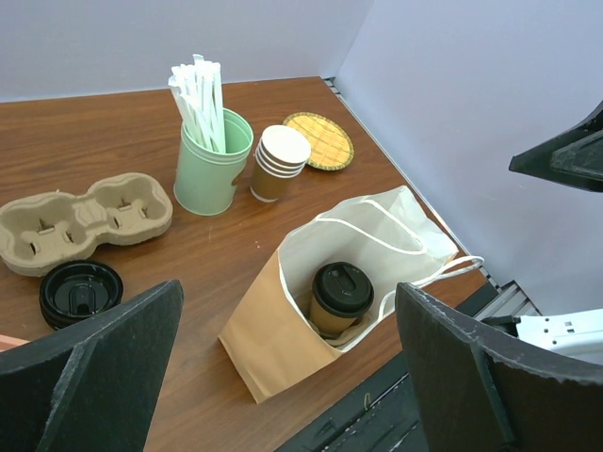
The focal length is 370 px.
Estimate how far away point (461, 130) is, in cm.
85.1
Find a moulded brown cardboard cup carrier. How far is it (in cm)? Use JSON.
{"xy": [49, 230], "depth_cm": 50.7}
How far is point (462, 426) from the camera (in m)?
0.086
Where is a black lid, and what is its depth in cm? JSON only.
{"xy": [78, 289], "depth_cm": 46.2}
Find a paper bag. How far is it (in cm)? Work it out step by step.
Pixel: (382, 233)
Edges: (227, 352), (429, 219)
Span in pixels = sqrt((429 - 227)^2 + (352 - 219)^2) = 242 px
True span ≈ 32.5 cm
Distance = focal length * true span / span in pixels = 370 * 32.5 / 242 = 49.7 cm
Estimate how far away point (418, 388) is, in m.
0.119
